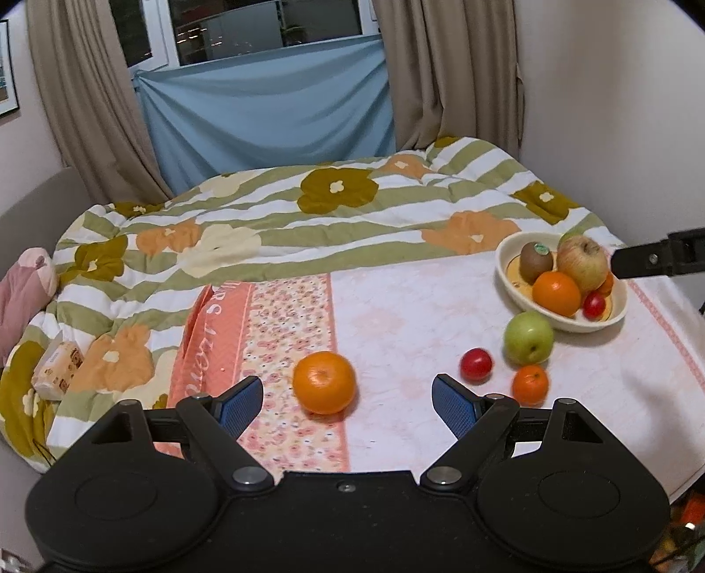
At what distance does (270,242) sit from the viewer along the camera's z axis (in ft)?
2.805

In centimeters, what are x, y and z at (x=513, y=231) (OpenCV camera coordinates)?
(44.1, -20.0, 78.1)

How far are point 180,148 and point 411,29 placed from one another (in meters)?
1.169

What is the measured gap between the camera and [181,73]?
3.500ft

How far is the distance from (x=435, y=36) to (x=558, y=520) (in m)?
1.413

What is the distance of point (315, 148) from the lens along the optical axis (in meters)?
1.441

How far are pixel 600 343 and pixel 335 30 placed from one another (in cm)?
156.7

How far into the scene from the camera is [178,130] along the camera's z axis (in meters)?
1.247

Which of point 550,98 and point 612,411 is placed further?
point 550,98

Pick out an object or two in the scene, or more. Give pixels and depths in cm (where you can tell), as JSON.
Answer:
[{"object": "pink cloth", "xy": [397, 318], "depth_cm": 37.9}, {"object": "pink soft toy", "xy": [22, 293]}, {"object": "cherry tomato", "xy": [476, 364], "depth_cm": 29.2}, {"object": "tissue pack", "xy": [57, 364]}, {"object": "green apple", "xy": [528, 337], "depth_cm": 28.2}, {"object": "cream bowl", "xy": [619, 315], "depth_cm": 28.7}]

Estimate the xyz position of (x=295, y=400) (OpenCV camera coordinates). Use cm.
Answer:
(-5.1, 9.3, 31.3)

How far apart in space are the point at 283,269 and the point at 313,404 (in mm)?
575

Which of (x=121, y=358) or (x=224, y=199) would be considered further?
(x=224, y=199)

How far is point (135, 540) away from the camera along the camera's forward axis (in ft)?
0.118

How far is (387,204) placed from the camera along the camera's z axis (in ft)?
2.976

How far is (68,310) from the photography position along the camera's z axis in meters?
0.662

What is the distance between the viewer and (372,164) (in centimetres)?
125.5

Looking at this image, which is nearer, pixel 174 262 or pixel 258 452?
pixel 258 452
